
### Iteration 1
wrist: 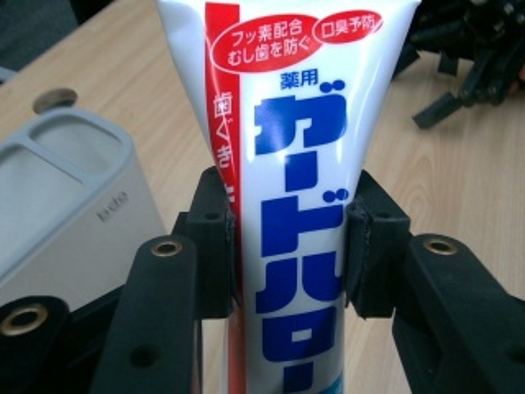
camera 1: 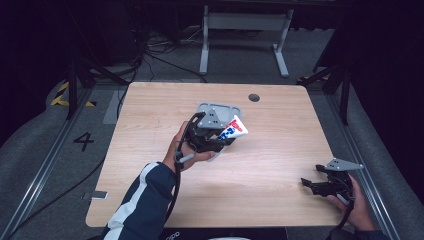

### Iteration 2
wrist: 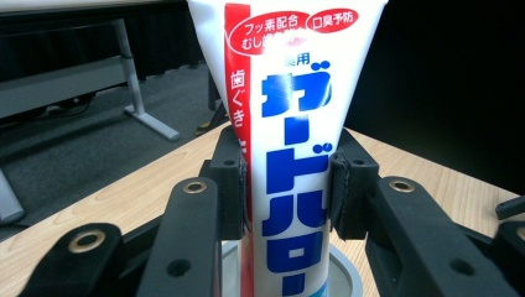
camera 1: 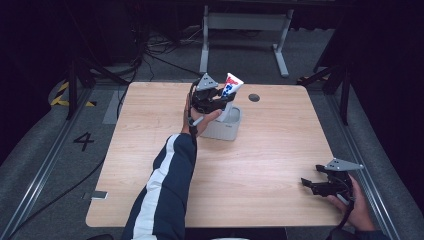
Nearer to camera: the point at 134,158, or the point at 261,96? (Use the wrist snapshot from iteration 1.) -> the point at 261,96
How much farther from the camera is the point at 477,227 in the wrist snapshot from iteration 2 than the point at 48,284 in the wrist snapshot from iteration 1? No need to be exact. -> 170 mm
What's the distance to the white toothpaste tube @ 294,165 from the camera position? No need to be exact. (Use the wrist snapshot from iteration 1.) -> 85 mm
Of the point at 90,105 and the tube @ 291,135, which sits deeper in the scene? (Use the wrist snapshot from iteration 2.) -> the point at 90,105
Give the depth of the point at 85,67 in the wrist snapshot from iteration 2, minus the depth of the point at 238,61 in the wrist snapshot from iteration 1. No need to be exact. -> 1352 mm
